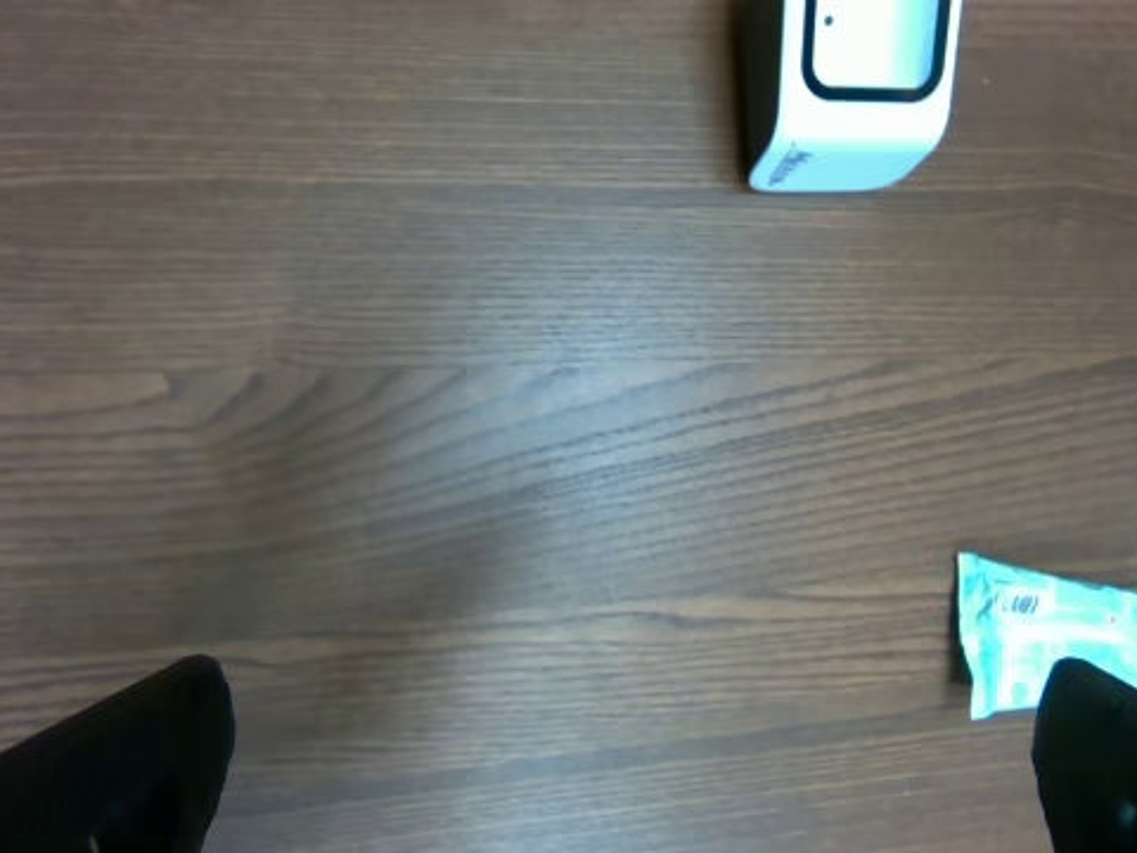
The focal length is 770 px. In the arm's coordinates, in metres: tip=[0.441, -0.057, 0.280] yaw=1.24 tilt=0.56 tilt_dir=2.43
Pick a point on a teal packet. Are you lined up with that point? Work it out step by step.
Teal packet: pixel (1036, 617)
Where the gripper would land: (485, 531)
Gap right in the image ≈ 0.290 m
Gap up in the image ≈ -0.046 m
Image right, in the arm's axes = (cos(yaw), sin(yaw)) = (cos(1.24), sin(1.24)) = (0.325, 0.946)
Image up, in the arm's axes = (-sin(yaw), cos(yaw)) = (-0.946, 0.325)
Move = gap right × image right + gap up × image up = 0.290 × (0.325, 0.946) + (-0.046) × (-0.946, 0.325) = (0.138, 0.259) m
New position = tip + move = (0.441, -0.057) + (0.138, 0.259) = (0.579, 0.202) m
Distance to move = √(0.138² + 0.259²) = 0.293 m
Lined up (within 0.02 m)? 0.293 ≥ 0.02, so no
